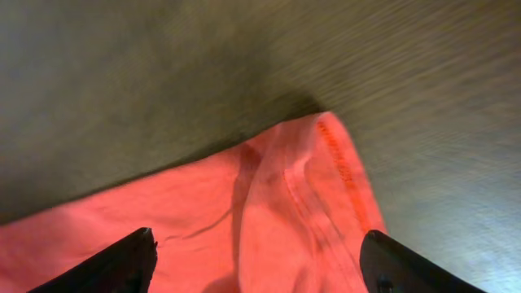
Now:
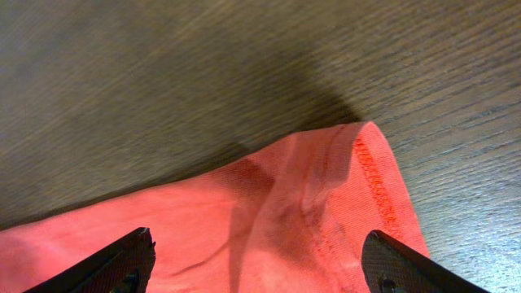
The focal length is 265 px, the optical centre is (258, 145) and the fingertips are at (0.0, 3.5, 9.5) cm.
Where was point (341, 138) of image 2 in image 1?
[311, 125]
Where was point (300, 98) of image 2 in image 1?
[283, 98]
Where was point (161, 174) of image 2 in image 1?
[180, 157]
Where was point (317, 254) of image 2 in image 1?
[297, 212]
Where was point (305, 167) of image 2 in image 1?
[286, 148]
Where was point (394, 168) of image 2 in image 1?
[351, 148]
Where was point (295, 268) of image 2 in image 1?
[280, 221]
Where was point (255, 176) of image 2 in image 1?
[251, 155]
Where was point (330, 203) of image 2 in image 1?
[305, 174]
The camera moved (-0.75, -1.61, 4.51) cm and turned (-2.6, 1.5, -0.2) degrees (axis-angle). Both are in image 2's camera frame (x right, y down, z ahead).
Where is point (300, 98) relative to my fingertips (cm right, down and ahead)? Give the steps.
Same point in image 1: (283, 98)
Lens distortion: small
With the camera's turn undone = (283, 98) rotated by (2.6, -1.5, 0.2) degrees = (276, 86)
Disparity in x = 276 - 300 = -24 px
Pixels from centre = 276 - 258 = 18 px
Depth = (focal length * move right - pixels from centre * move ahead) / disparity = (265 * (-0.75) - 18 * 4.51) / (-24) = (-198.75 - 81.18) / (-24) = -279.93 / (-24) = 11.7 cm
Right of the camera = (x - centre x) * depth / focal length = (300 - 258) * 11.7 / 265 = 1.9 cm
Down from the camera = (y - centre y) * depth / focal length = (98 - 145) * 11.7 / 265 = -2.1 cm
Offset = (right, down, depth) - fingertips = (1.9, -2.1, 11.7) - (0.0, 3.5, 9.5) = (1.9, -5.6, 2.2) cm
If I closed now, would that point be between the fingertips? no
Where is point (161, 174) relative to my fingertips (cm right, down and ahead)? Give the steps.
Same point in image 1: (180, 157)
Lens distortion: small
With the camera's turn undone = (180, 157) rotated by (2.6, -1.5, 0.2) degrees = (172, 145)
Disparity in y = 145 - 174 = -29 px
Pixels from centre = 145 - 145 = 0 px
Depth = (focal length * move down - pixels from centre * move ahead) / disparity = (265 * (-1.61) - 0 * 4.51) / (-29) = (-426.65 - 0) / (-29) = -426.65 / (-29) = 14.7 cm
Right of the camera = (x - centre x) * depth / focal length = (161 - 258) * 14.7 / 265 = -5.4 cm
Down from the camera = (y - centre y) * depth / focal length = (174 - 145) * 14.7 / 265 = 1.6 cm
Offset = (right, down, depth) - fingertips = (-5.4, 1.6, 14.7) - (0.0, 3.5, 9.5) = (-5.4, -1.9, 5.2) cm
If I closed now, would that point be between the fingertips? no
